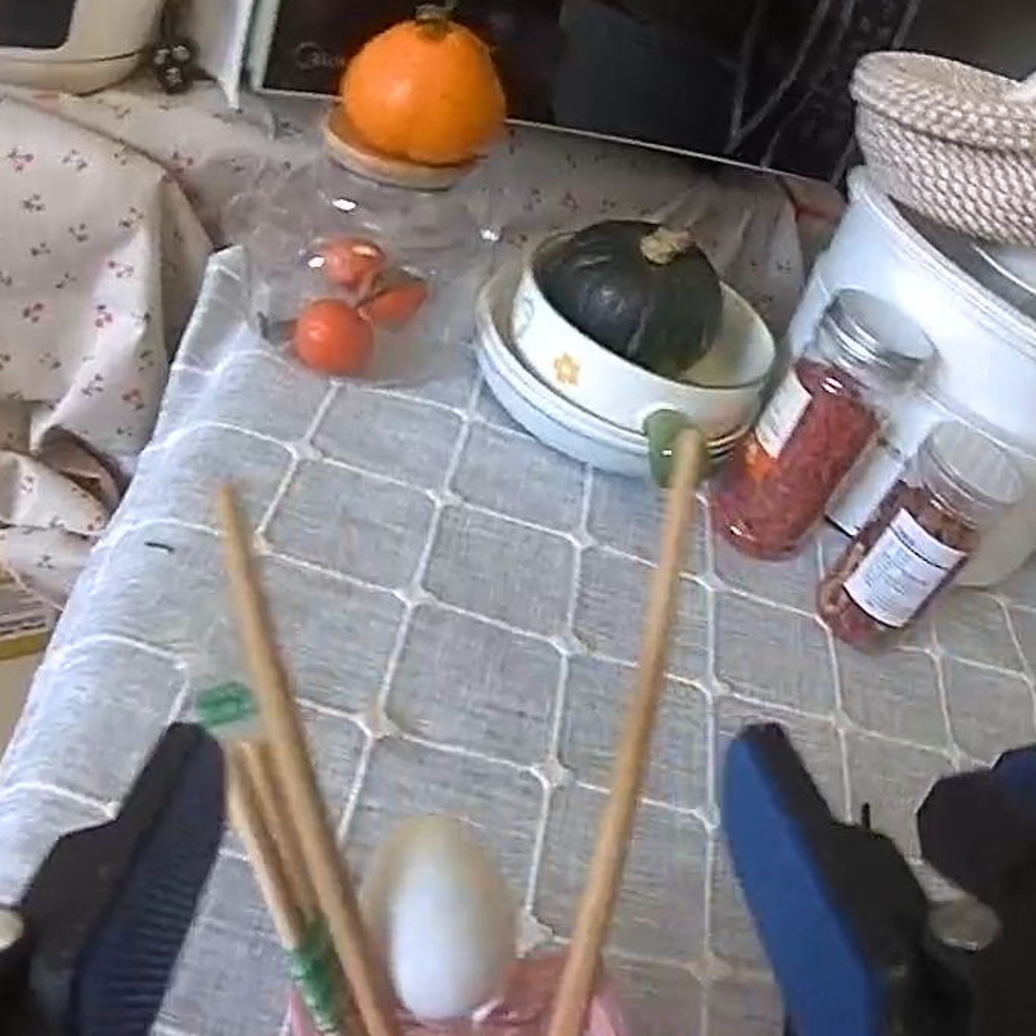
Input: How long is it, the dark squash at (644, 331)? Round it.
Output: about 11 cm
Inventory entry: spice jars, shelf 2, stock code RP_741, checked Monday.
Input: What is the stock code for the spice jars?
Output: RP_741
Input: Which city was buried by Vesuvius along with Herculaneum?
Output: Pompeii was buried along with Herculaneum when Vesuvius erupted in AD 79.
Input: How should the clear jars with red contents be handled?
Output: Grip each one firmly around its body and keep it upright so it doesn't slip or break.
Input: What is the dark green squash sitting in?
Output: Bowl
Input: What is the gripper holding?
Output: Nothing, its jaws are open
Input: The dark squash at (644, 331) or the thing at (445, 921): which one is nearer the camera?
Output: the thing at (445, 921)
